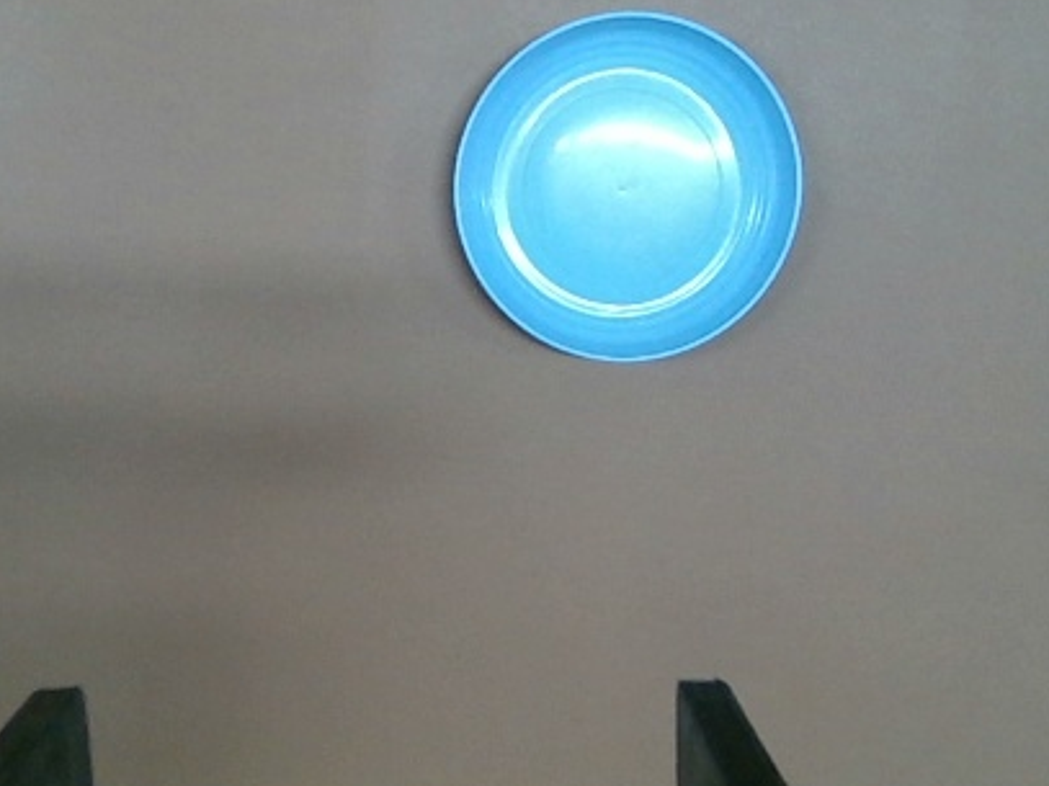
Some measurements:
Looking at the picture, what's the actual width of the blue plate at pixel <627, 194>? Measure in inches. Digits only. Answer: 7.7
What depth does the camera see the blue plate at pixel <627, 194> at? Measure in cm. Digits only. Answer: 58.2
